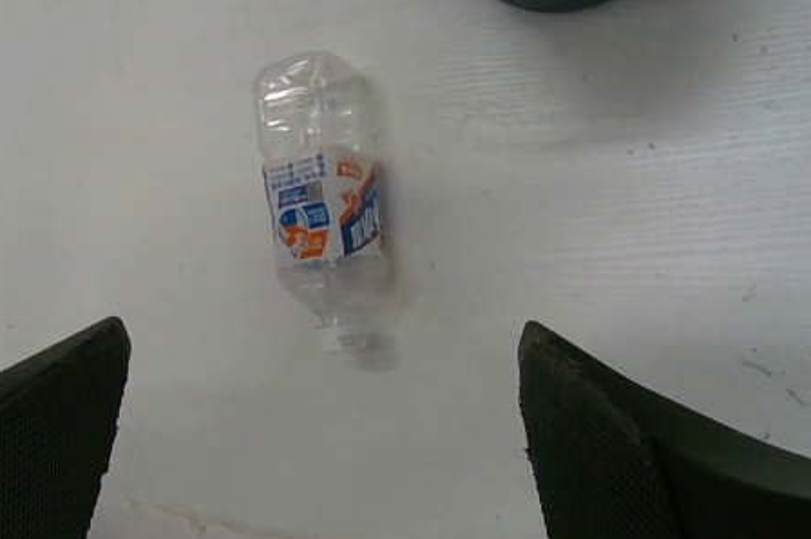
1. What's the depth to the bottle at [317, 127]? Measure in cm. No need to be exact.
Somewhere near 48cm.
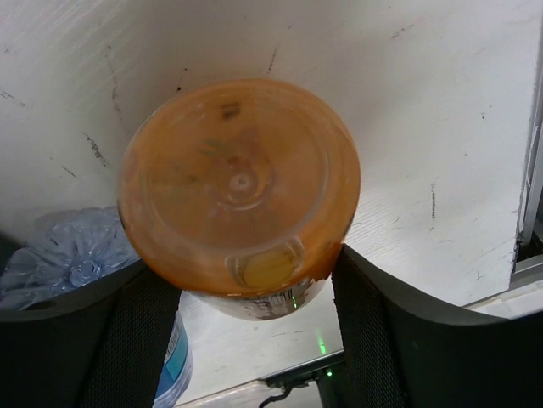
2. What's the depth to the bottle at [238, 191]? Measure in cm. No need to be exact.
Somewhere near 10cm.
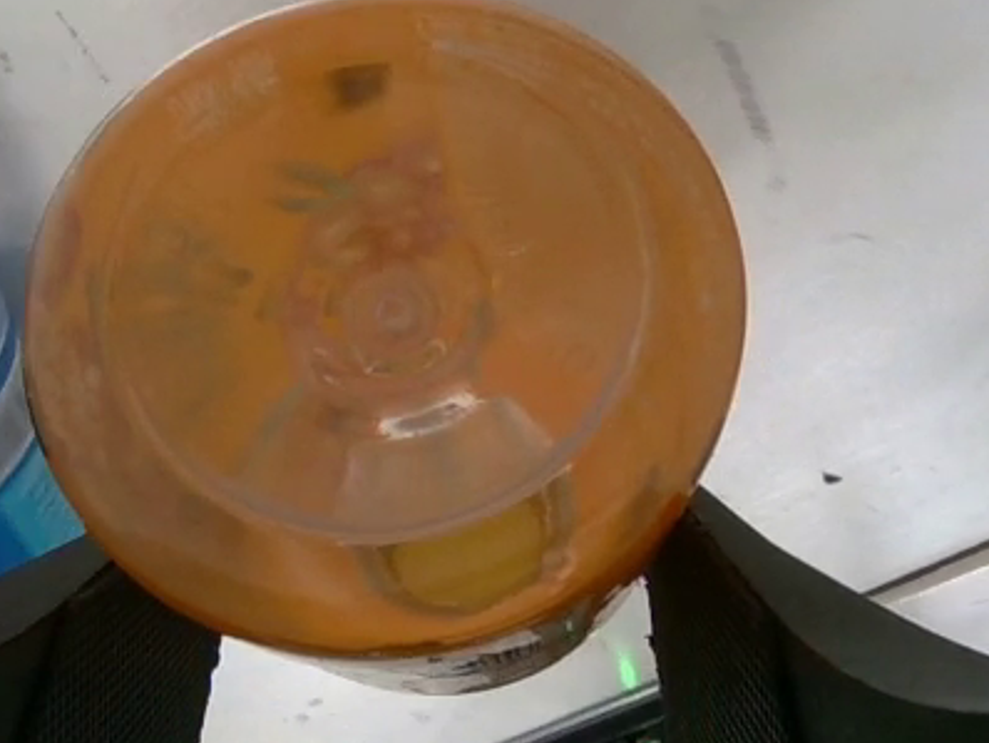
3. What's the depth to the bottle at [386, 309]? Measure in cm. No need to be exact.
Somewhere near 10cm.
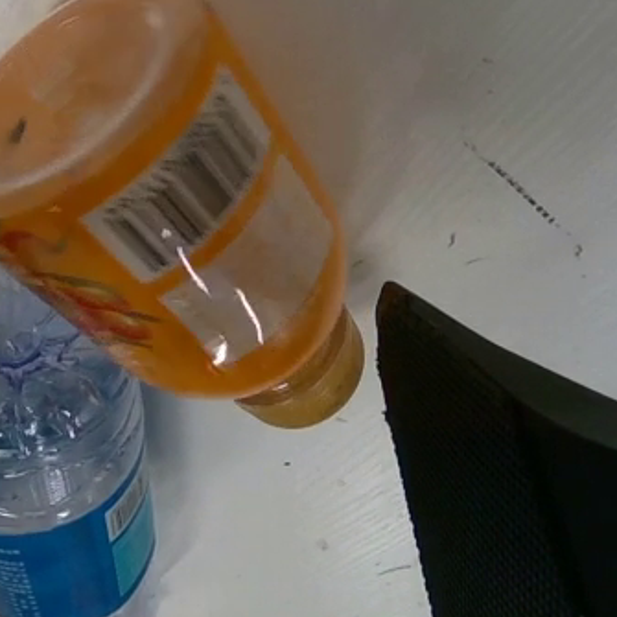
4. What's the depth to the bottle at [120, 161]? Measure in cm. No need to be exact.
Somewhere near 13cm.
